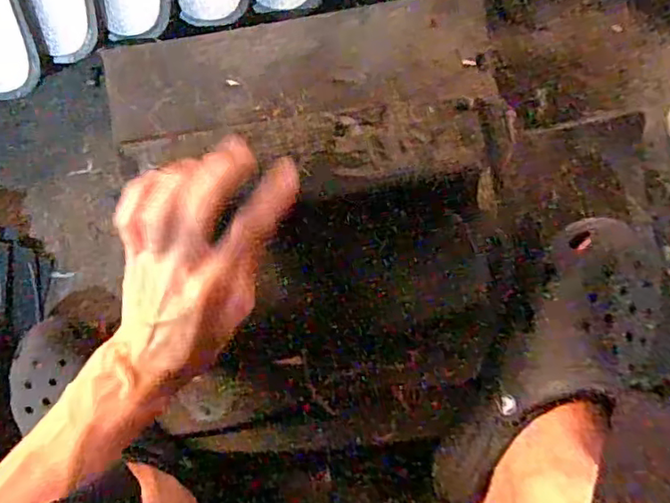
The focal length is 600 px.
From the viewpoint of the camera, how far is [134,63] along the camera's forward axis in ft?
1.45

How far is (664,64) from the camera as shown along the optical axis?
0.54 m

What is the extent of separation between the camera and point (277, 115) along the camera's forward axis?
45.9cm

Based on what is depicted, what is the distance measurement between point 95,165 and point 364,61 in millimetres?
245

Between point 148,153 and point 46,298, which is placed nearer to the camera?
point 148,153

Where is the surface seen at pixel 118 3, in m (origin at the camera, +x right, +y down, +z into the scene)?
(-0.170, -0.197, 0.428)

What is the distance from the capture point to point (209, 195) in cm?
35.7

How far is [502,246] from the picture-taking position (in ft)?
1.64

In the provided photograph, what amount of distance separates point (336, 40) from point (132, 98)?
17.0 centimetres

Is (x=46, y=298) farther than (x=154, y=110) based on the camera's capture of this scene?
Yes

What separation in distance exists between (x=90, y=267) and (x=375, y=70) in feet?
0.96

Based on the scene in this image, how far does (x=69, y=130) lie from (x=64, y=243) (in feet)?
0.33

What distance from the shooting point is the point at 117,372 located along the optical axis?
0.39m

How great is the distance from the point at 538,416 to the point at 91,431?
0.31m

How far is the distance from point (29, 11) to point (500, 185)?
0.40m

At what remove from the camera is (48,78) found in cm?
44.6

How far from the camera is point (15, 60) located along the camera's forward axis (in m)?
0.43

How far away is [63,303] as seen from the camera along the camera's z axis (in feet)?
1.64

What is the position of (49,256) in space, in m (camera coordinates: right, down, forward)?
(-0.252, 0.005, 0.495)

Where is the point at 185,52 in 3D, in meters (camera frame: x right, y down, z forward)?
(-0.119, -0.160, 0.447)
